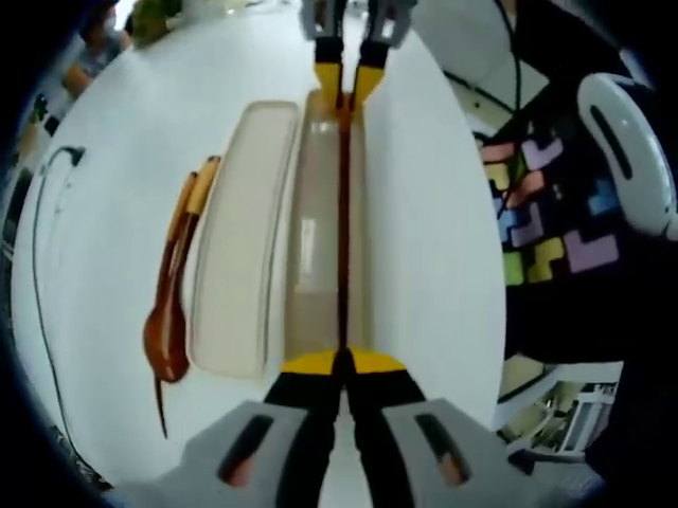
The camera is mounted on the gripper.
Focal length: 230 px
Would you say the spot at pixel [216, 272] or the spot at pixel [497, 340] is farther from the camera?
The spot at pixel [497, 340].
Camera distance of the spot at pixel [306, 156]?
Roughly 17.0 centimetres.
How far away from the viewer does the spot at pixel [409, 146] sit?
Roughly 19.4 centimetres.
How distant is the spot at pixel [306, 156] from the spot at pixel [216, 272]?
Roughly 11.5 centimetres.
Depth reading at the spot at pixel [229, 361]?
Roughly 12.1 centimetres.
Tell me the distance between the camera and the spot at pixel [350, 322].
Roughly 14.1 centimetres.
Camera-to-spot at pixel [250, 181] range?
Roughly 15.7 centimetres.
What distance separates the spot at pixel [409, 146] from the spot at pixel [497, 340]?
Roughly 20.5 centimetres.
